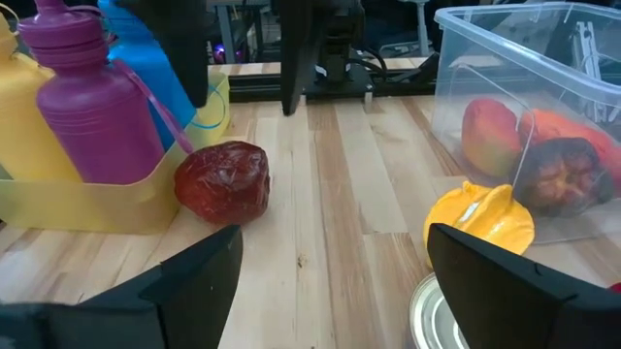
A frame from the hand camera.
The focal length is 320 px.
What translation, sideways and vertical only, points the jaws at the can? right: 60 millimetres / down: 88 millimetres
